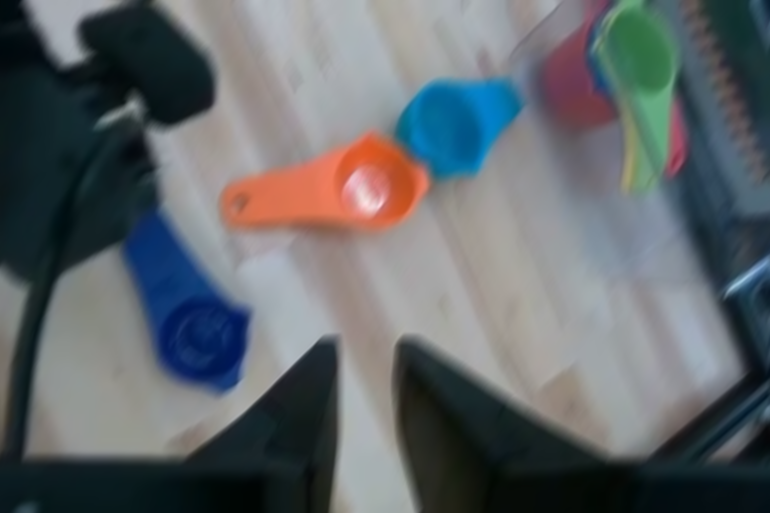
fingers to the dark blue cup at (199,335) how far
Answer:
211mm
